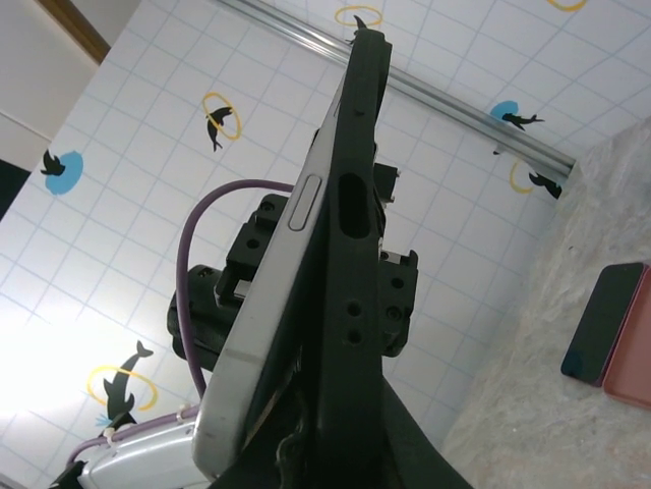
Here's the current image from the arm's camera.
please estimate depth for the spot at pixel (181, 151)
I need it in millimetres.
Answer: Roughly 803 mm.
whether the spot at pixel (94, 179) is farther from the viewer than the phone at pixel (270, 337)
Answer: Yep.
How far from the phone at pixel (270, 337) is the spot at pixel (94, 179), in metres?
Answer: Roughly 0.859 m.
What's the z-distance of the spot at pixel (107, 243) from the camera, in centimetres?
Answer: Roughly 77.9 cm.
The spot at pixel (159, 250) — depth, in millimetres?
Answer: Roughly 780 mm.
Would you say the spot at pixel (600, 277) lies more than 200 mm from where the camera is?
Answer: Yep.
